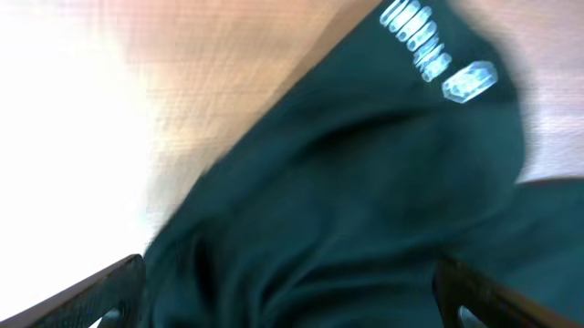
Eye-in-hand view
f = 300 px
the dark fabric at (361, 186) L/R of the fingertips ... right
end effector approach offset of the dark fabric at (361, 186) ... 6.8 centimetres
